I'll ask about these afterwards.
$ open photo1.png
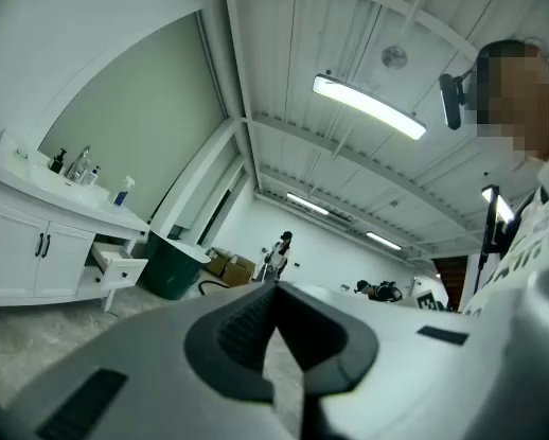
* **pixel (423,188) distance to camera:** 1.99 m
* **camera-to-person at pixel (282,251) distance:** 2.87 m
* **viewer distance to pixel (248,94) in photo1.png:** 1.75 m
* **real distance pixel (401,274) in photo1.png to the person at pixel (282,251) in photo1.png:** 4.44 m
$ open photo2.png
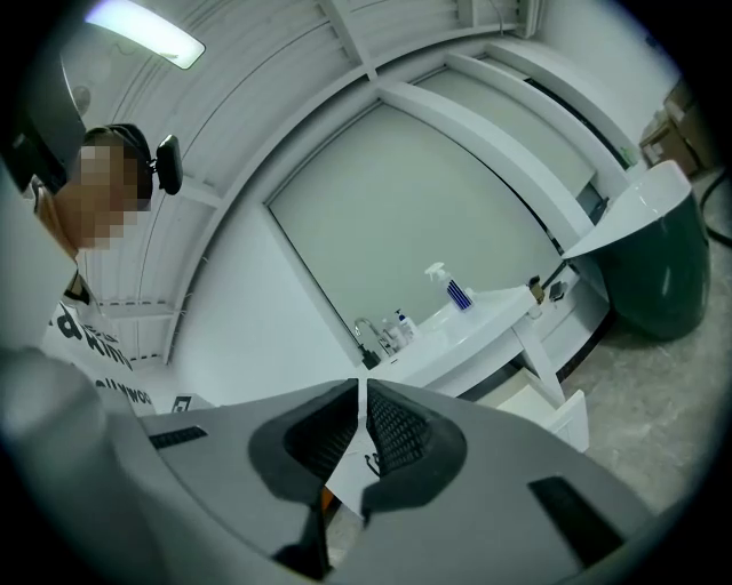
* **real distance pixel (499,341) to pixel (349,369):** 0.85 m
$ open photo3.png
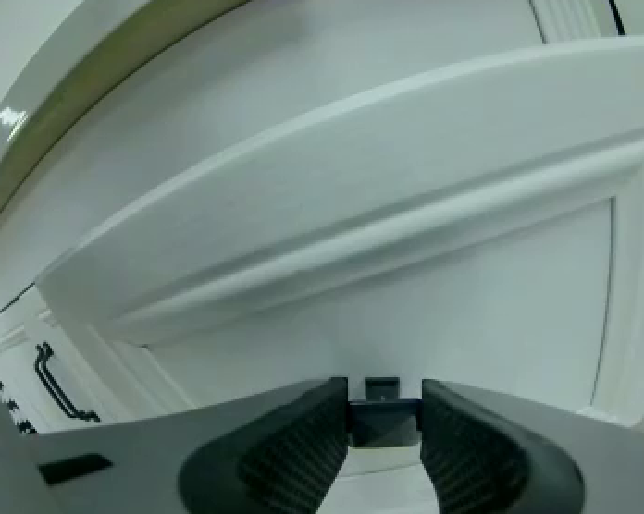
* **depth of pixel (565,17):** 0.09 m
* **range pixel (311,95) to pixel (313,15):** 0.05 m
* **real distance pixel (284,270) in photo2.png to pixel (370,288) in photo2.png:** 0.63 m
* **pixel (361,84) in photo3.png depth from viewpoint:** 0.14 m
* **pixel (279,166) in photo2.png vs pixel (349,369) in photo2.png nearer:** Pixel (349,369) in photo2.png
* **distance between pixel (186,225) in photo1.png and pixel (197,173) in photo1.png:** 1.08 m
